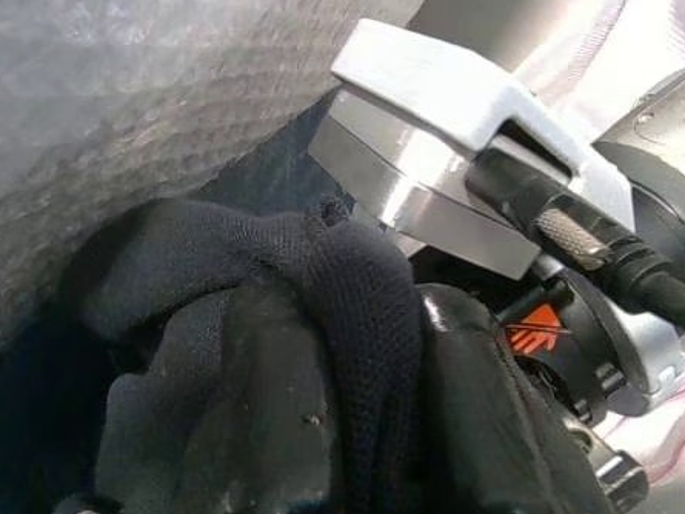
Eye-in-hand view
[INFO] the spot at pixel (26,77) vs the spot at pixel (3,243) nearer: spot at pixel (26,77)
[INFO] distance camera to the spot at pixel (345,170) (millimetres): 120
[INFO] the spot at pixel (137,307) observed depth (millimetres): 117
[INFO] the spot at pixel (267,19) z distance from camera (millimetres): 115
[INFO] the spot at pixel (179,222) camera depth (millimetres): 115
